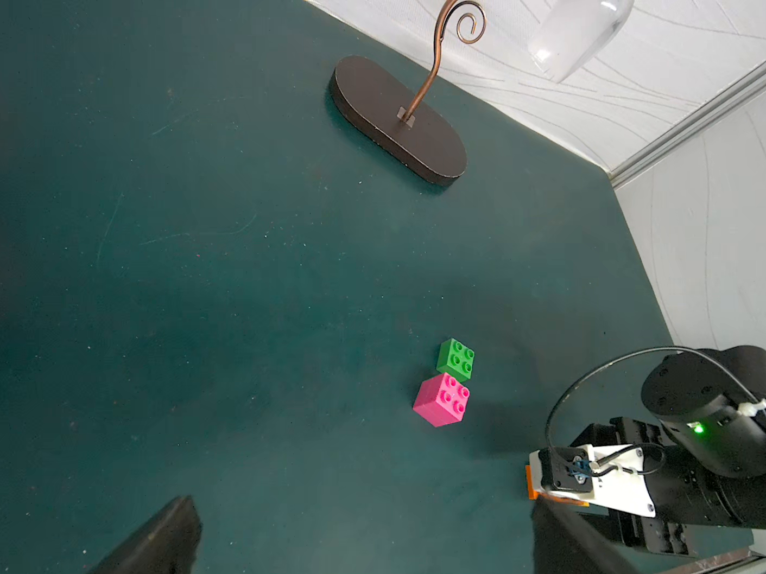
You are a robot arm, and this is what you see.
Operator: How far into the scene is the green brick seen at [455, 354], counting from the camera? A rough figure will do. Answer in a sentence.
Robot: I'd estimate 38 cm.
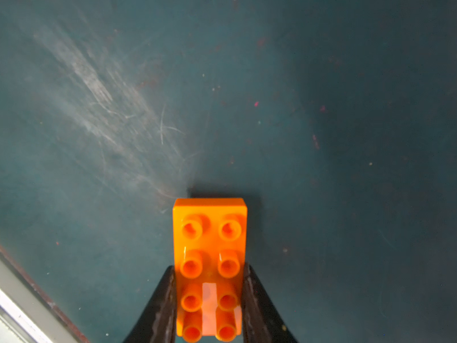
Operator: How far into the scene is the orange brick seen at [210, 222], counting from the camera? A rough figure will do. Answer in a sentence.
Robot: I'd estimate 8 cm.
